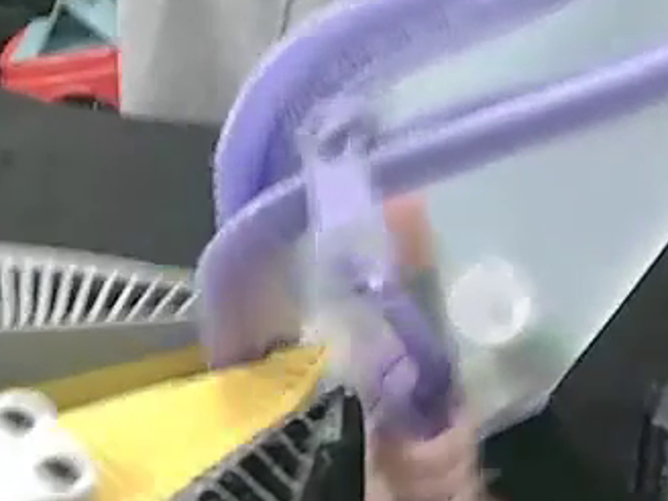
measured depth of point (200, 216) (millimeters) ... 475
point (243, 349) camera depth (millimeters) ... 161
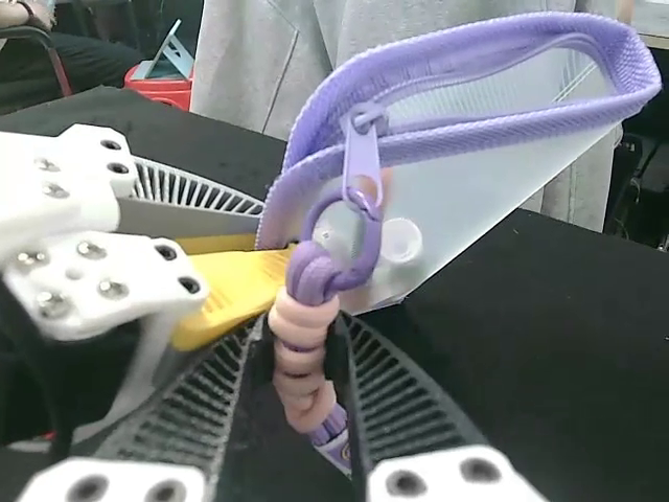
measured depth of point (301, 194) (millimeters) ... 144
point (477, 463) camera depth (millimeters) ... 78
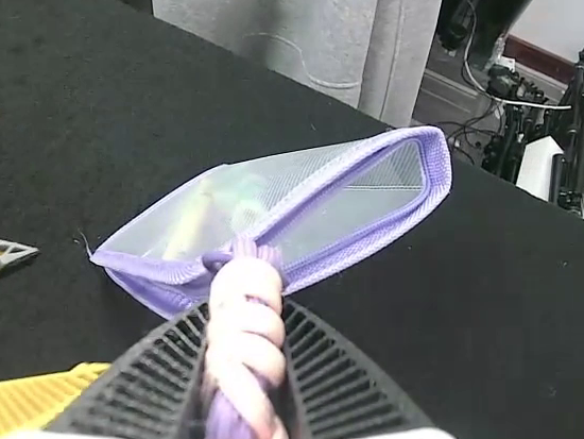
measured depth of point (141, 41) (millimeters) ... 426
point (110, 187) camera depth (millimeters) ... 358
